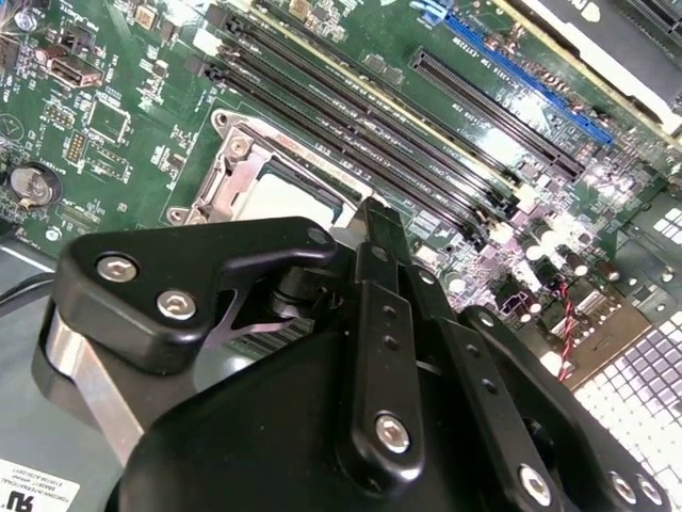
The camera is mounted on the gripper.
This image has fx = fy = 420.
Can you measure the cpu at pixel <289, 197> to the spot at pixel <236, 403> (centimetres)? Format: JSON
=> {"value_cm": 14.1}
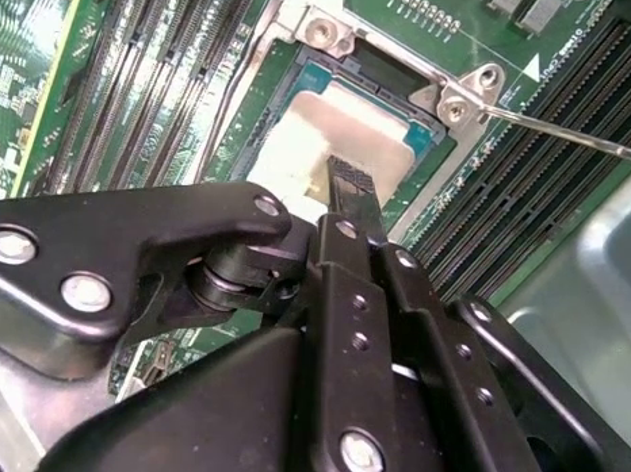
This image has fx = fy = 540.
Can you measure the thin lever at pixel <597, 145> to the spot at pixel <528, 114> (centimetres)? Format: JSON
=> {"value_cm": 4.9}
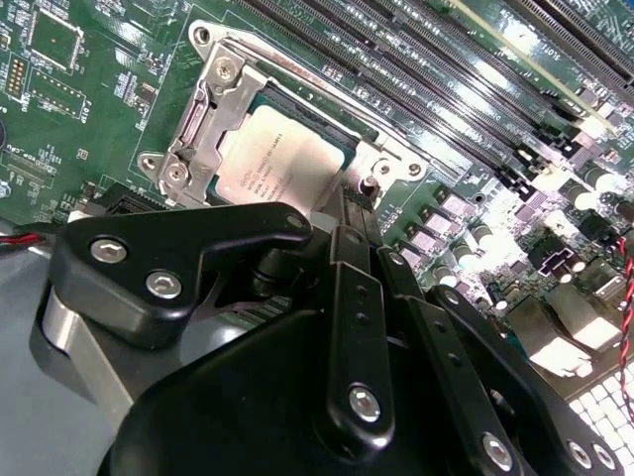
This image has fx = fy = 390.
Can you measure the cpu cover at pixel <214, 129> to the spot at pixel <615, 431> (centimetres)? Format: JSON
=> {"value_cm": 19.9}
